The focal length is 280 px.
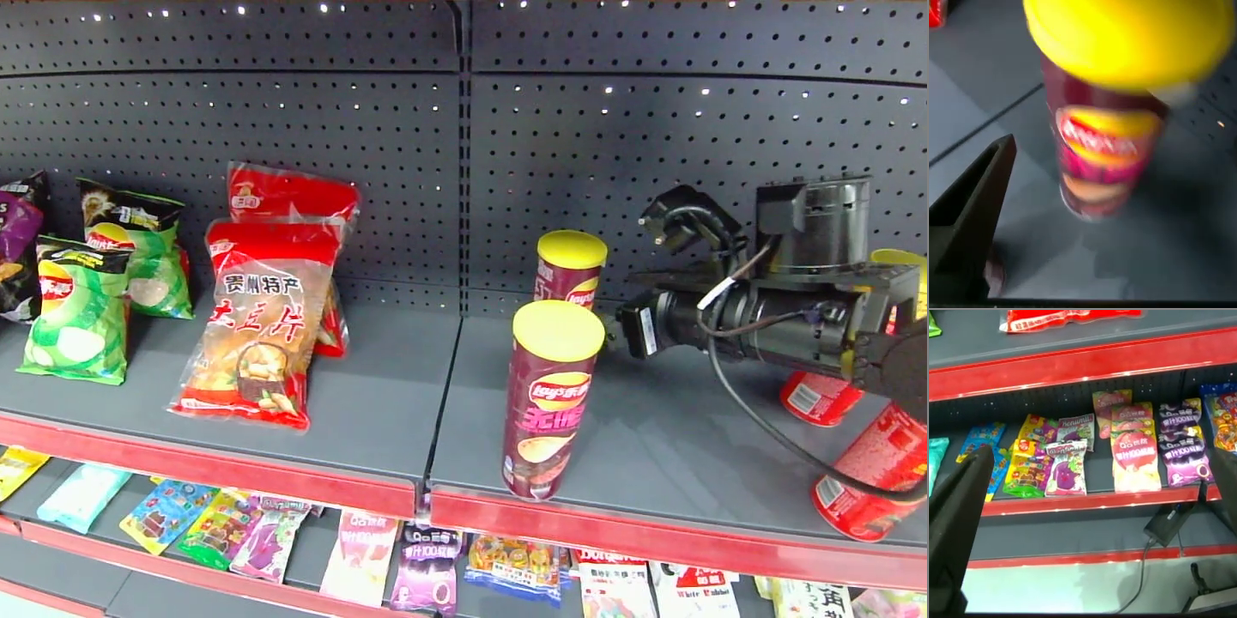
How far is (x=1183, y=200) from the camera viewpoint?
0.278m

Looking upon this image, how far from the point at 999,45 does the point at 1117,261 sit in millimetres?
297

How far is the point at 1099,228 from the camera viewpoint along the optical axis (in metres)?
0.264

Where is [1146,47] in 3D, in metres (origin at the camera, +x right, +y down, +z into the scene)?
(0.017, -0.029, 0.075)

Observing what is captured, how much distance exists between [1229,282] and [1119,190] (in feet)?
0.509

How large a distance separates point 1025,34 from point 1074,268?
0.975ft

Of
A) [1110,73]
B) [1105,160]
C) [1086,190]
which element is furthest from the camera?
[1086,190]

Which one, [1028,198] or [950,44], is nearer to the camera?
[1028,198]

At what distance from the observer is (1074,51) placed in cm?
7.6

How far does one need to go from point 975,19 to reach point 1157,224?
0.350 m

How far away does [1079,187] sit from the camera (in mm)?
185

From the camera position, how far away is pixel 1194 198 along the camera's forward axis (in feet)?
0.917

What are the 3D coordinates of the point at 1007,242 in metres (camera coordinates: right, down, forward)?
(-0.066, 0.080, 0.257)

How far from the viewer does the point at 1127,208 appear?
0.898 feet

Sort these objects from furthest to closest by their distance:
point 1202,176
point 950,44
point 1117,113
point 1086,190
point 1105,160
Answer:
point 950,44, point 1202,176, point 1086,190, point 1105,160, point 1117,113

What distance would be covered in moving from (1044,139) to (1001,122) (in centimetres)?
5.3

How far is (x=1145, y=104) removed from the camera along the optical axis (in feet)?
0.297

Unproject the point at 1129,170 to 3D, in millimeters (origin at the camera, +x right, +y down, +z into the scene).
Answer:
(25, 9, 147)

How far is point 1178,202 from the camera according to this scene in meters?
0.277

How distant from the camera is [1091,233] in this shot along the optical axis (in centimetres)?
26.2

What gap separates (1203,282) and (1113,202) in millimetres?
120

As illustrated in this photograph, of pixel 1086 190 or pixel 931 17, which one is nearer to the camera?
pixel 1086 190
